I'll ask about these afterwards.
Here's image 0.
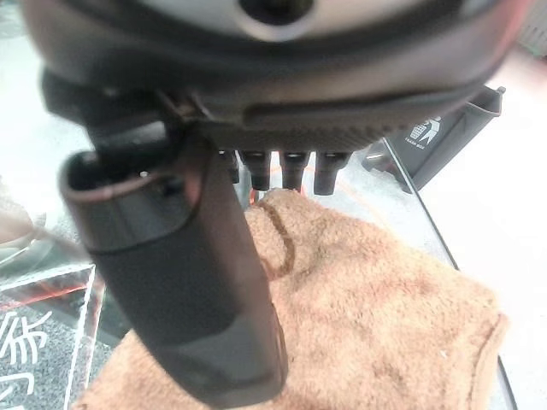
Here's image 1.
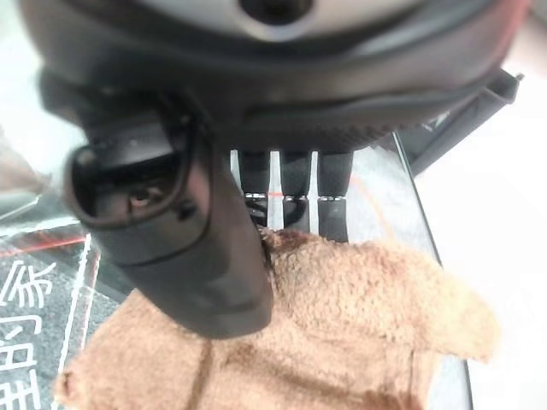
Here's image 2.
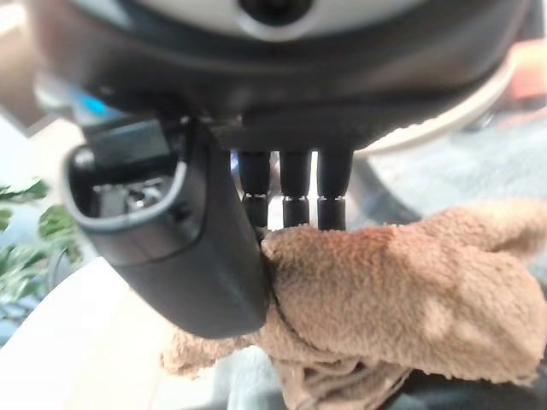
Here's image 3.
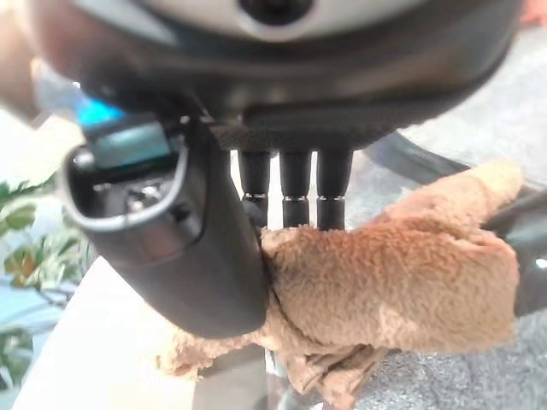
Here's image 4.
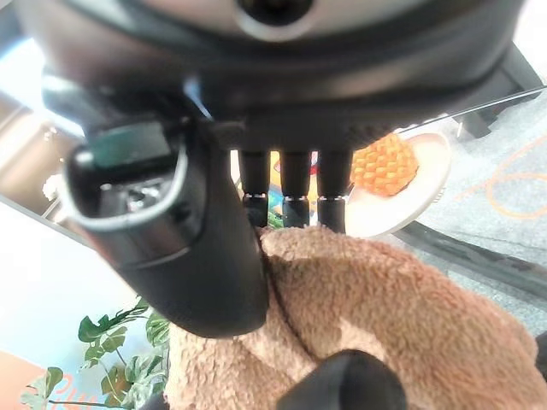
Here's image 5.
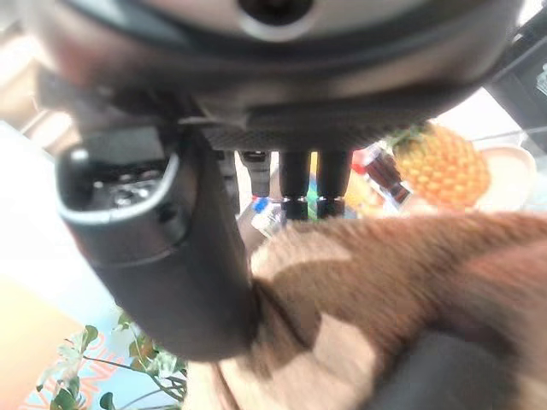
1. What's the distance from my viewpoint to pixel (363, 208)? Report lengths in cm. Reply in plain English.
Pixel (363, 208) has a depth from the camera of 60.8 cm.
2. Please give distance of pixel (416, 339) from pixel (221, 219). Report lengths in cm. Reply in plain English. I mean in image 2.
Measured point to point, pixel (416, 339) and pixel (221, 219) are 6.6 cm apart.
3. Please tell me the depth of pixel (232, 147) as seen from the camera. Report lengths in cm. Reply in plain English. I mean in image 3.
Pixel (232, 147) sits 8.3 cm from the camera.
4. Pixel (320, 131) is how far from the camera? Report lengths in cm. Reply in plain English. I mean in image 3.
Pixel (320, 131) has a depth from the camera of 7.1 cm.
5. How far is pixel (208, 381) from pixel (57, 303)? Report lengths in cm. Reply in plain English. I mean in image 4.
In the real scene, pixel (208, 381) and pixel (57, 303) are separated by 149.5 cm, point to point.
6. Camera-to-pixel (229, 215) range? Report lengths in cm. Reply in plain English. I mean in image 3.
From the lens, pixel (229, 215) is about 6.7 cm away.
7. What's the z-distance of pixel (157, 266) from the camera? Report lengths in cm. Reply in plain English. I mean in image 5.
Seen from the camera, pixel (157, 266) lies at a depth of 6.0 cm.
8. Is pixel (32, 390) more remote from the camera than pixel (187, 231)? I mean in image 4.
Yes
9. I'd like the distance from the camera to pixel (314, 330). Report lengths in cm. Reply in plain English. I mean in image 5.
The camera is separated from pixel (314, 330) by 8.0 cm.
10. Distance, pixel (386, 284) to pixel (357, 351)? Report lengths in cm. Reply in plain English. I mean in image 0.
Between pixel (386, 284) and pixel (357, 351), the distance is 4.5 cm.
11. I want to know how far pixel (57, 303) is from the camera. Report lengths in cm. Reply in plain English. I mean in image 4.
The estimated depth of pixel (57, 303) from the camera is 117.9 cm.
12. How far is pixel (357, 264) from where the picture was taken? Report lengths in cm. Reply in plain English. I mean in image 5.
Pixel (357, 264) is at a depth of 8.2 cm.
